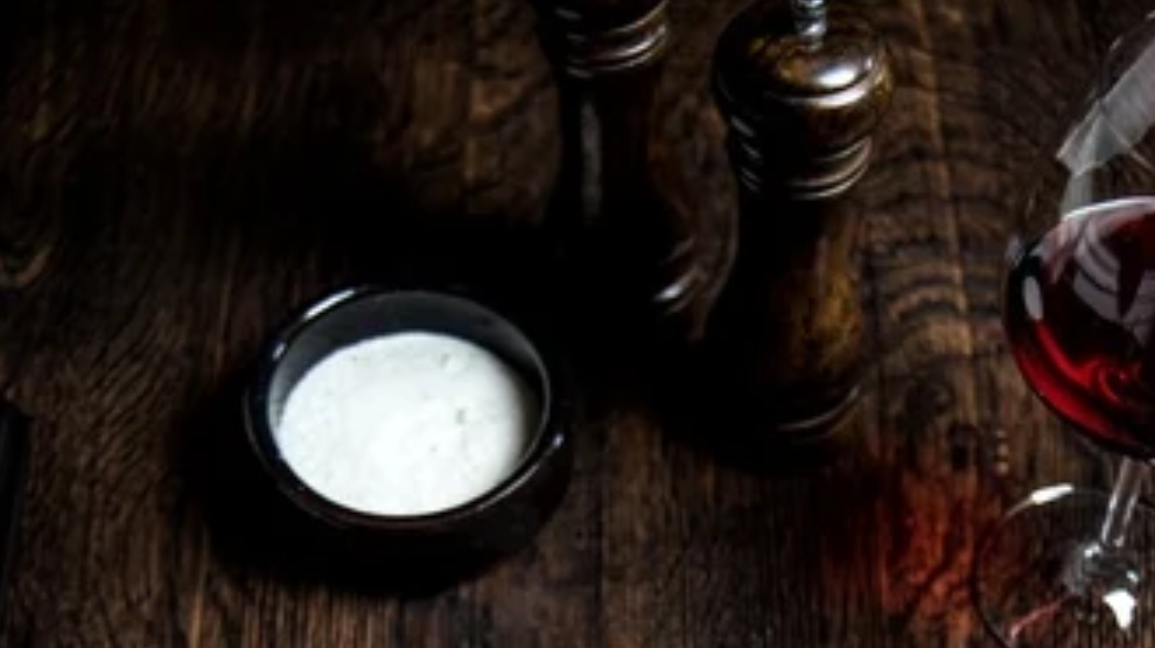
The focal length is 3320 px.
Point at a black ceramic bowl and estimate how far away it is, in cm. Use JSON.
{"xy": [432, 530], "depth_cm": 108.4}
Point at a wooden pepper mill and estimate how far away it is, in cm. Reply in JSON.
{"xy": [610, 99], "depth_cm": 111.2}
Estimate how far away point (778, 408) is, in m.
1.128
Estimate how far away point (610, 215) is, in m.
1.151
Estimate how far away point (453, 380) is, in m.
1.130
